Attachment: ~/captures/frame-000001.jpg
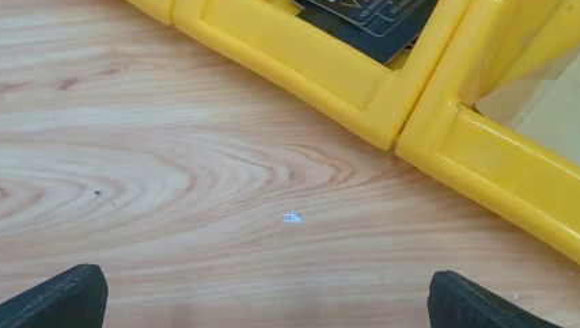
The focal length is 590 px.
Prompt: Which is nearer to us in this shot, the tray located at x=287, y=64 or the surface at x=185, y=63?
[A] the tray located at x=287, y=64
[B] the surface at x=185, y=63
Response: A

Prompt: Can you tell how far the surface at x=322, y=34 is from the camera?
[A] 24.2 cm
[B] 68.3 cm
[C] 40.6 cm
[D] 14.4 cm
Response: A

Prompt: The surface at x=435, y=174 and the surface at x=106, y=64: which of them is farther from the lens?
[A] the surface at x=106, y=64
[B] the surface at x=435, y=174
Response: A

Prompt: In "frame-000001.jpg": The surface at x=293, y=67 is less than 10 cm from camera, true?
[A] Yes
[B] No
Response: B

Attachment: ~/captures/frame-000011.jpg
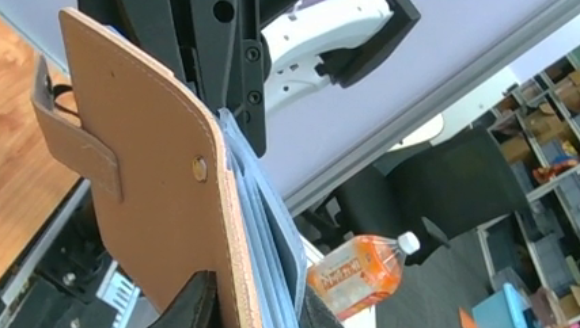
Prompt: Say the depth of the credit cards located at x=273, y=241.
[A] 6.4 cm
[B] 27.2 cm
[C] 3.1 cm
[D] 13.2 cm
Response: D

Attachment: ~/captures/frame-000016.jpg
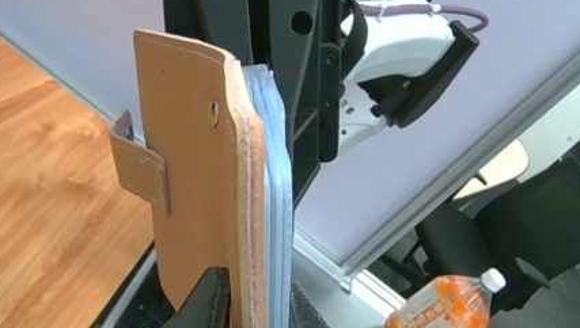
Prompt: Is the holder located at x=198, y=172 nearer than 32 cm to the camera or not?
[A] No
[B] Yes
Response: B

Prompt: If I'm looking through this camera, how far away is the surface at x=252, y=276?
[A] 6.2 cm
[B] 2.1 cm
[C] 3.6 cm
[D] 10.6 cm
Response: D

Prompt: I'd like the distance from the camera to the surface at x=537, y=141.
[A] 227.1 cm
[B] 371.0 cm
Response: B

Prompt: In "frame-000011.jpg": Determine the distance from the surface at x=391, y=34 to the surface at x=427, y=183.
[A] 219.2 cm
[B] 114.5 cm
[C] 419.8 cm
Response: A

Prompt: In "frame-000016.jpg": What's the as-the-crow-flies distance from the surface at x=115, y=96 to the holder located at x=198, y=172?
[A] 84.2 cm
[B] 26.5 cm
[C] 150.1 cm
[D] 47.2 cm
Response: A

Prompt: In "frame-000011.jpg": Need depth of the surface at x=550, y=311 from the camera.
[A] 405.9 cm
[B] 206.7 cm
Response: A

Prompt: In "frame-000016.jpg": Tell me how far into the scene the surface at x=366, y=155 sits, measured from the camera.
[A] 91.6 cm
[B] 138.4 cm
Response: A

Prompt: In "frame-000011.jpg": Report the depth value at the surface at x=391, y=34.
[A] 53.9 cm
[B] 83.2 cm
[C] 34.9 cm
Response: A

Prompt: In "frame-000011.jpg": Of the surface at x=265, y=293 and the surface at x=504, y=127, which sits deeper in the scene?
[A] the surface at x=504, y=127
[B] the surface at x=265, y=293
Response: A

